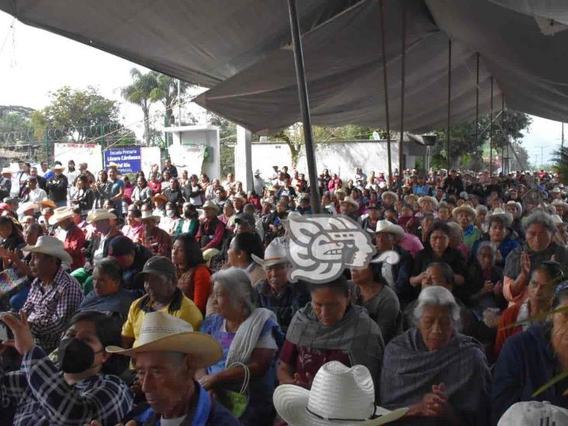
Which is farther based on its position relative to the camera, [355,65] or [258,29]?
[355,65]

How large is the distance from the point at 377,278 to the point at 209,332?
1078 millimetres

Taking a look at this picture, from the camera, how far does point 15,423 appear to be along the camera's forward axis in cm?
233

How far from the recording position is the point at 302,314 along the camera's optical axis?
2975mm

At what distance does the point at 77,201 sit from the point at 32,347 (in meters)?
8.71

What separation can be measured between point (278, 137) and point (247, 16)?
23491 mm

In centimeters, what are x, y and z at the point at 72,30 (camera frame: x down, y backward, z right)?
(-197, -635, -229)

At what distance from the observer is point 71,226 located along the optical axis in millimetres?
6379

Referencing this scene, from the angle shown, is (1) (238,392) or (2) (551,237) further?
(2) (551,237)

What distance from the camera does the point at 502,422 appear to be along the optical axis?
5.19 ft

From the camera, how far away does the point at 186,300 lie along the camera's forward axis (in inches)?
139

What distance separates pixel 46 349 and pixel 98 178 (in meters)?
8.94

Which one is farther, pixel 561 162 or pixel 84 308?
pixel 84 308

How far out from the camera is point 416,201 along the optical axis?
8.96m

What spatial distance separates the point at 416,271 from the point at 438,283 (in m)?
0.90

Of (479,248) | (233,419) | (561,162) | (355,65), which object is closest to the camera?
(561,162)

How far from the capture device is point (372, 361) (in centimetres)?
277

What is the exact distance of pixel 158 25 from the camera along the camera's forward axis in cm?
655

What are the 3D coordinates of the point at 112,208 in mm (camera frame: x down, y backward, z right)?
(-66, -8336, -2432)

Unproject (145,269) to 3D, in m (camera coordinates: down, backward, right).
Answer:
(0.34, -3.49, -0.82)

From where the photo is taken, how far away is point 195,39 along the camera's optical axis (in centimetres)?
708

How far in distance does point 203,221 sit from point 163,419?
18.6 feet

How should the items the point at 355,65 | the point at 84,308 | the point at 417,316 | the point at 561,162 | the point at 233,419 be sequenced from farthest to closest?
the point at 355,65 > the point at 84,308 > the point at 417,316 > the point at 233,419 > the point at 561,162
